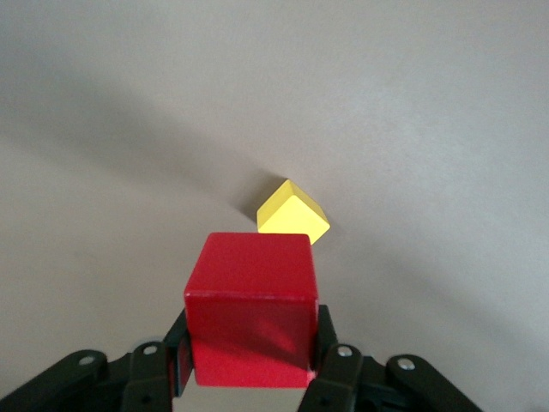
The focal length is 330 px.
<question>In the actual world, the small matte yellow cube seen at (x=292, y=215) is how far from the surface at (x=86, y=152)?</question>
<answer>8.2 inches</answer>
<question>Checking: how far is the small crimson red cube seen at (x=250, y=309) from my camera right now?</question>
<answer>4.7 inches</answer>
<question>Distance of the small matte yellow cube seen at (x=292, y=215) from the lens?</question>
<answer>11.6 inches</answer>
